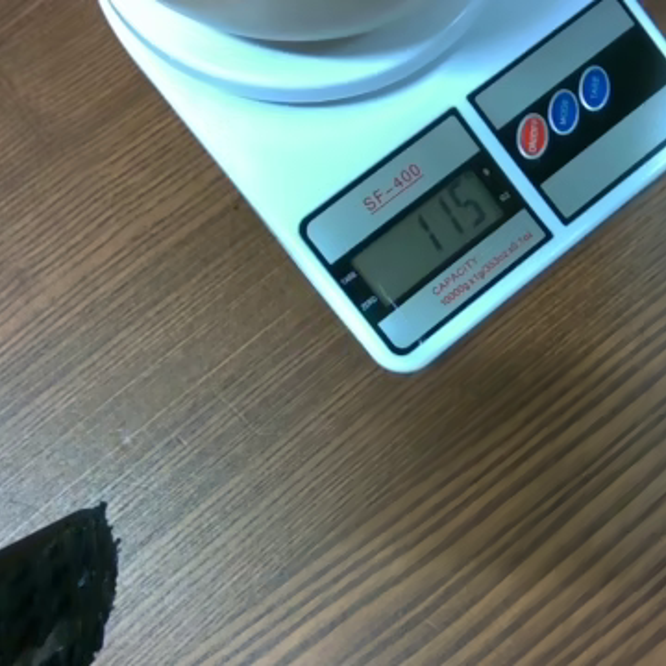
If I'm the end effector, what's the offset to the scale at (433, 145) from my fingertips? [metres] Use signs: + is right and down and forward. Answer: (0.008, -0.041, 0.137)
